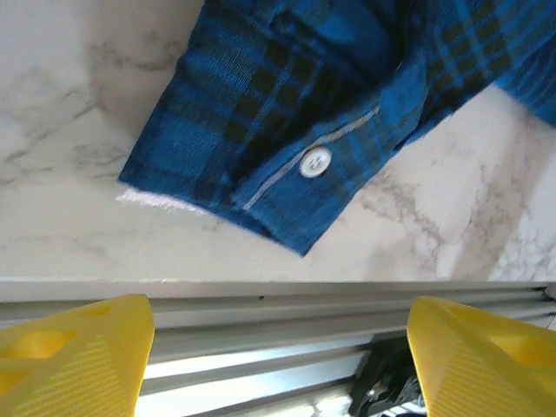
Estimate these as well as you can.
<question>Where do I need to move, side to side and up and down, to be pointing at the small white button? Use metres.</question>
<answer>right by 0.012 / up by 0.027</answer>
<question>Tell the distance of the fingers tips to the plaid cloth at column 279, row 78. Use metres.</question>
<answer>0.068</answer>
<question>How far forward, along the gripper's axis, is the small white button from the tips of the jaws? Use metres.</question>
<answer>0.047</answer>
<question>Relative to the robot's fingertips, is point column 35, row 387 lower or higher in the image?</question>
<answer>lower</answer>
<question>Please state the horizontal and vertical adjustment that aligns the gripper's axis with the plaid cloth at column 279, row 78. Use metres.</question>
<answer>left by 0.001 / up by 0.056</answer>
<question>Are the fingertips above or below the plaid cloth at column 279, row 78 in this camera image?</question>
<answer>below</answer>
